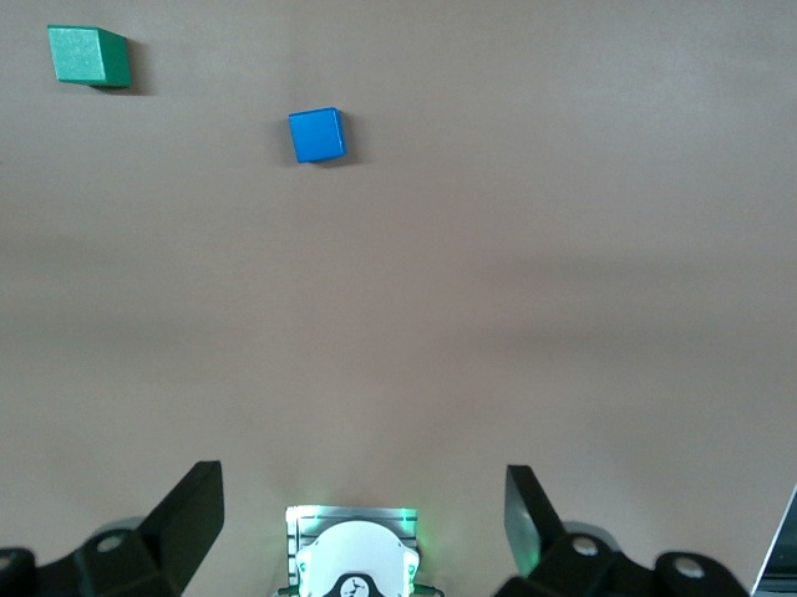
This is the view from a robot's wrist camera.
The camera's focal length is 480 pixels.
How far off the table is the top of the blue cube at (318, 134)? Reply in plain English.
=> Its top is 46 millimeters up.
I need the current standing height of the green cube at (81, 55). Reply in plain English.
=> It stands 54 millimeters high.
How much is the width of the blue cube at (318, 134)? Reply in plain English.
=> Maybe 52 millimeters.
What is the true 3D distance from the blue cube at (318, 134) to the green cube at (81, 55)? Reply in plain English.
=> Best guess: 235 millimeters.
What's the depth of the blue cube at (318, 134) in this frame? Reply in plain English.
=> About 498 millimeters from the camera.
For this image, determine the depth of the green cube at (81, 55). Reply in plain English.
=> Approximately 462 millimeters.
